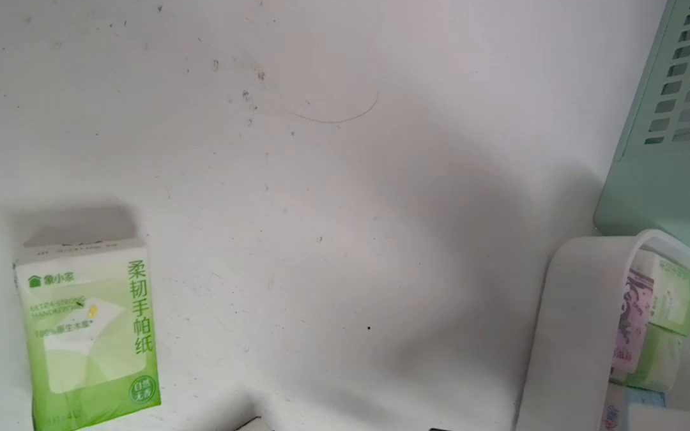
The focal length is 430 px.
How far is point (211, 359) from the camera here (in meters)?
0.229

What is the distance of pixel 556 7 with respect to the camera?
413 millimetres

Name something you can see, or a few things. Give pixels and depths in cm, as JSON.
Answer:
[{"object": "storage box", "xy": [555, 345], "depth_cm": 38.3}, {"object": "light green pack", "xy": [89, 339], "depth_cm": 16.7}]

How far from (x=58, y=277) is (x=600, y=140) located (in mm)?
480

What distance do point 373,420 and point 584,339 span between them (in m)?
0.181

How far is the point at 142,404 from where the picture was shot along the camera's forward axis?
18.3 centimetres

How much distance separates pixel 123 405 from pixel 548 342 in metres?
0.340

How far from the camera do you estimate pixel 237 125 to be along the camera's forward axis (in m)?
0.236

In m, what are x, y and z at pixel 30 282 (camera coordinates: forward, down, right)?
(0.153, 0.025, -0.126)

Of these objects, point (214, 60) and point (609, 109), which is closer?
point (214, 60)

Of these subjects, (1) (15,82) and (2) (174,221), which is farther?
(2) (174,221)

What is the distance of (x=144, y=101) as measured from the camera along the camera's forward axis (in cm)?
20.5

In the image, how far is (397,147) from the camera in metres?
0.307

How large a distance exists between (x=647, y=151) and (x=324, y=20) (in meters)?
0.357

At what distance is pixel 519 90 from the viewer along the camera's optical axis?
0.385 meters

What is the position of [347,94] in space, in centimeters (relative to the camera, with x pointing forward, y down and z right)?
(28.0, -7.2, -0.1)

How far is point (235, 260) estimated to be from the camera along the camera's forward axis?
0.776 ft

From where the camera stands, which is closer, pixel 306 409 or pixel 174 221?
pixel 174 221
